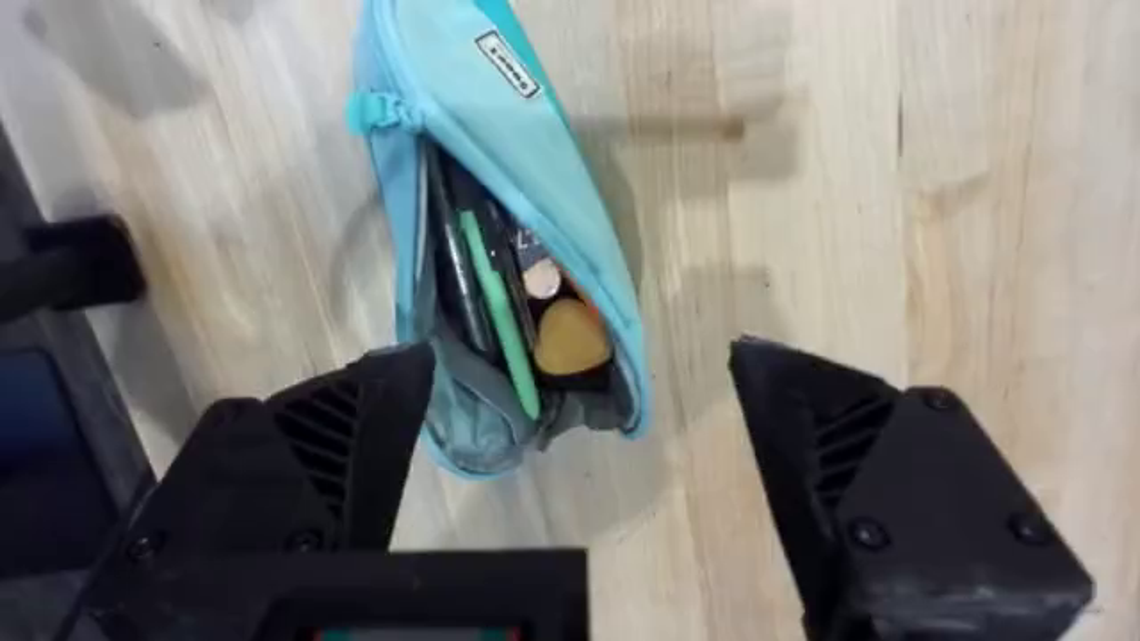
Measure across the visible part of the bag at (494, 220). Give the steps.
Real size ≈ 8.8 cm
Endpoints: (395, 246), (597, 195)
Size in pixels = √((597 - 395)² + (246 - 195)²) = 208 px
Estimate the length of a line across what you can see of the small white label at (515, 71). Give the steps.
Real size ≈ 3.3 cm
Endpoints: (482, 33), (535, 94)
Size in pixels = √((535 - 482)² + (94 - 33)²) = 81 px
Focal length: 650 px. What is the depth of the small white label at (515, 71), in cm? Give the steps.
Distance from the camera = focal length × real size / size in pixels = 650 × 3.3 / 81 = 26.5 cm
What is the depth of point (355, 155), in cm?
33.4
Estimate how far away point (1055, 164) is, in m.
0.34
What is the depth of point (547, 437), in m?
0.33
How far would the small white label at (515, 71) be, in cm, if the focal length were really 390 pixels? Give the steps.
Distance from the camera = focal length × real size / size in pixels = 390 × 3.3 / 81 = 15.9 cm
